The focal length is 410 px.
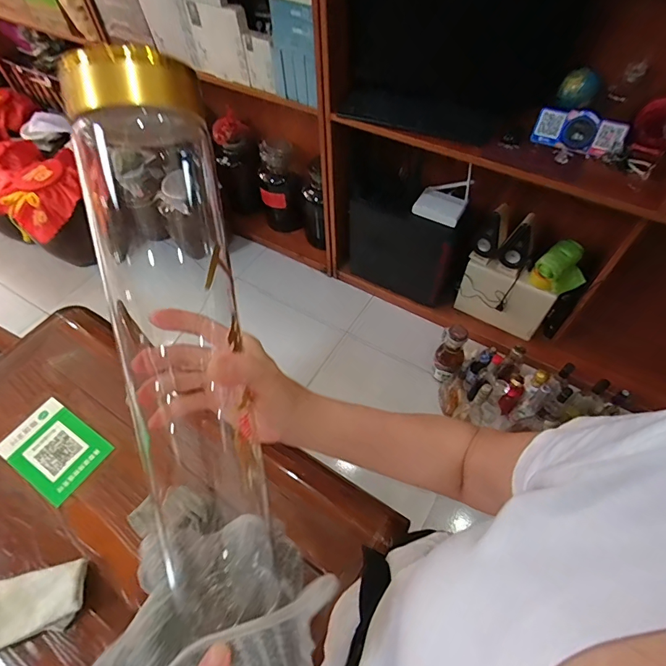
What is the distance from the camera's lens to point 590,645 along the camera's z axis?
0.181 meters

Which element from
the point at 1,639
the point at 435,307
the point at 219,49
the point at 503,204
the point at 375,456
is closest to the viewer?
the point at 375,456

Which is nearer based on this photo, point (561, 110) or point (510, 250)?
point (561, 110)

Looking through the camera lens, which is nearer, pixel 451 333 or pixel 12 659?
pixel 12 659

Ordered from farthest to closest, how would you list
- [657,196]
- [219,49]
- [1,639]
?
[219,49] → [657,196] → [1,639]

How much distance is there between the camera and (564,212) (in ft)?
4.313

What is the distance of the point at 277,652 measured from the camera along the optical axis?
289 mm

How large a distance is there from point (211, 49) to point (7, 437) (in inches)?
46.59

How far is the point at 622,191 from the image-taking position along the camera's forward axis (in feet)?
3.313

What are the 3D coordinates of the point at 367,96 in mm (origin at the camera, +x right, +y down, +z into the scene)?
(115, -783, 1369)

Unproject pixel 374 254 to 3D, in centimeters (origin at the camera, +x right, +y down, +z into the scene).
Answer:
(15.8, -29.9, 157.3)

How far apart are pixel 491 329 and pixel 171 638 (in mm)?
1475

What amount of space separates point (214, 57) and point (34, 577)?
1.374 m

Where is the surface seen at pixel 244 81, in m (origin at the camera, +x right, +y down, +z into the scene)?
(-0.273, -0.776, 1.283)

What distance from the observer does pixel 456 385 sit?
1.364 metres

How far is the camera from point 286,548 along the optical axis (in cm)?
42.7

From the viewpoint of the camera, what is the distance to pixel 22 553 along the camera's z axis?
626mm

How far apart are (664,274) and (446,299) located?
701 mm

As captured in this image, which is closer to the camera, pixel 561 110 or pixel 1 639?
pixel 1 639

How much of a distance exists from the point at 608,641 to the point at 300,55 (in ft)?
4.278

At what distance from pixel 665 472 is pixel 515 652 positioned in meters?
0.116

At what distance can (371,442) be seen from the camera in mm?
352

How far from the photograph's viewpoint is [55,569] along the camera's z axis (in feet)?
1.933
